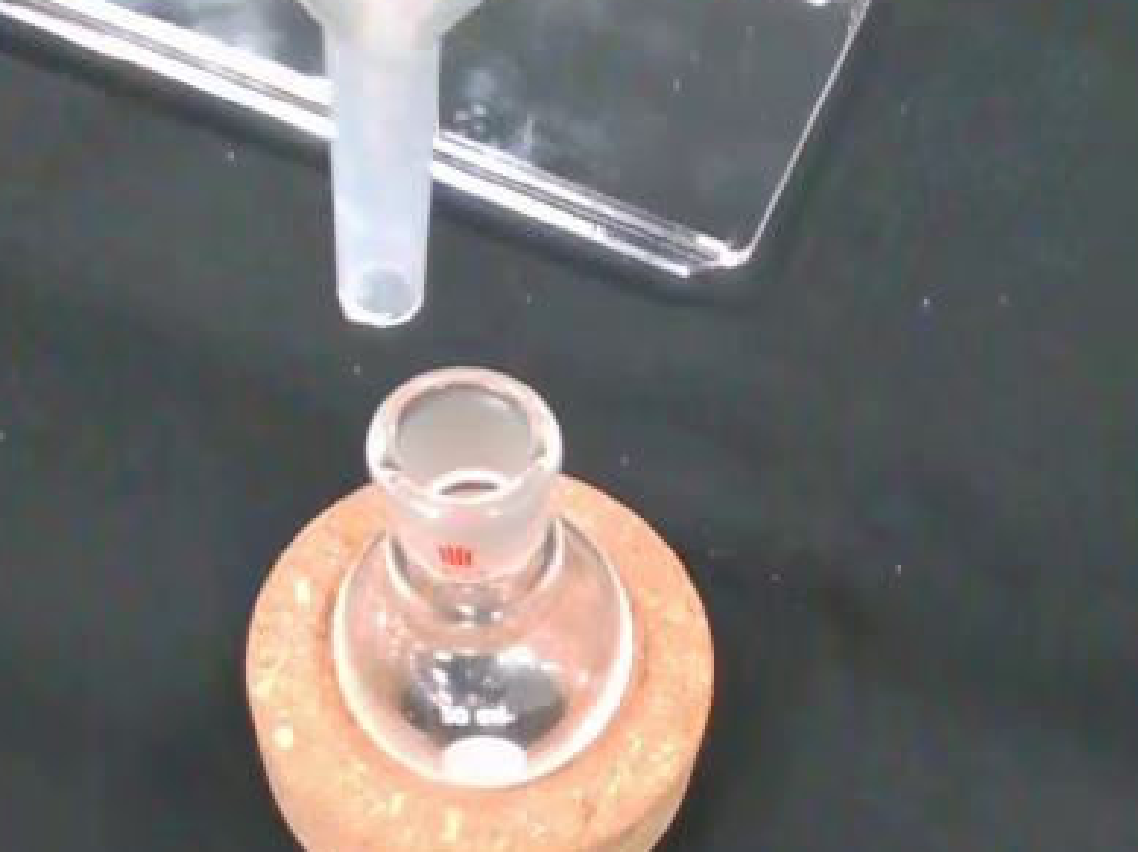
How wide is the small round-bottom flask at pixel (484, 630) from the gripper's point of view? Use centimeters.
4.3 cm, roughly.
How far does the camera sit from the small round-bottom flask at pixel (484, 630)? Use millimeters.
Depth: 276 mm.
